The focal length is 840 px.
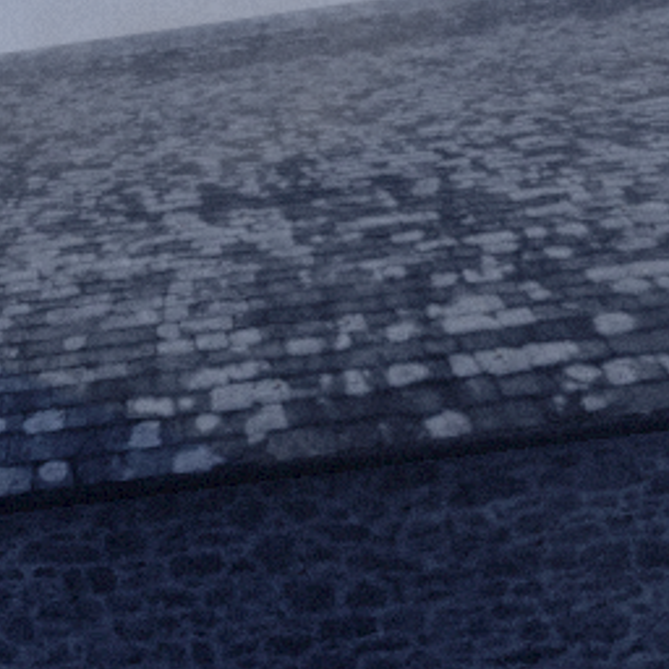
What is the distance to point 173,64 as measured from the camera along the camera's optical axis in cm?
1283

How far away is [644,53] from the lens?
40.7ft

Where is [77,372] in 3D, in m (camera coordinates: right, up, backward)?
(-2.39, -0.35, -7.39)

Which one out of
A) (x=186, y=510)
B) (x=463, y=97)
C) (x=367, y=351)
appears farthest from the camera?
(x=463, y=97)

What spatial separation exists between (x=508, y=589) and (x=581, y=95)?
6.94 meters

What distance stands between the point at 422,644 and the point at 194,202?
5372 mm

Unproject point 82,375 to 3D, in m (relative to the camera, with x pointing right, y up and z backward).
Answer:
(-2.33, -0.37, -7.36)

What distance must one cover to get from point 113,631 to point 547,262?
5294mm

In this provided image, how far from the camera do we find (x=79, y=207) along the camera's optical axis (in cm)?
952

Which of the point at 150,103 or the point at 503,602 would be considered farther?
the point at 150,103

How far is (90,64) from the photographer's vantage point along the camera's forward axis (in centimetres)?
1285

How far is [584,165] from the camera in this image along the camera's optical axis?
10.0 metres

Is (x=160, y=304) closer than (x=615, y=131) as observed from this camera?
Yes

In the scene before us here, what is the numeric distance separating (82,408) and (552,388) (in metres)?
3.95

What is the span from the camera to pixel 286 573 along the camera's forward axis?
22.2ft

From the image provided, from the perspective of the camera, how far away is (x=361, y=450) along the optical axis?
6696 millimetres

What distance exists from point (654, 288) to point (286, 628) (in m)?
4.51

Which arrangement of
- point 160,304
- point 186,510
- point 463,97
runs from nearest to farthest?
point 186,510, point 160,304, point 463,97

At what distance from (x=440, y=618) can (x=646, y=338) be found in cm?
297

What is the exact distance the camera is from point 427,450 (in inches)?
267

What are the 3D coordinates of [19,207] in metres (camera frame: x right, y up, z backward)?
(-3.77, 1.51, -9.55)

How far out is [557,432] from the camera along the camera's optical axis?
273 inches

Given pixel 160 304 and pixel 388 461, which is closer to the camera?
pixel 388 461
